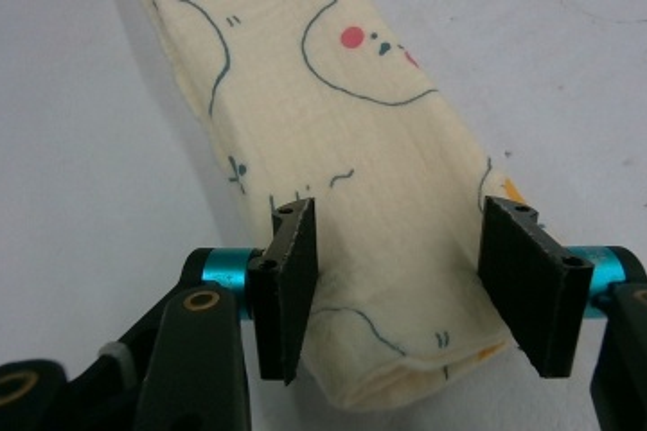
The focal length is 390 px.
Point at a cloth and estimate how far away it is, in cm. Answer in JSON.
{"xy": [336, 130], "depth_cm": 12.2}
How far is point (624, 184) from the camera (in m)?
0.121
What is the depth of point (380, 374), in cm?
8.3
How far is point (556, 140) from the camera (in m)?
0.129
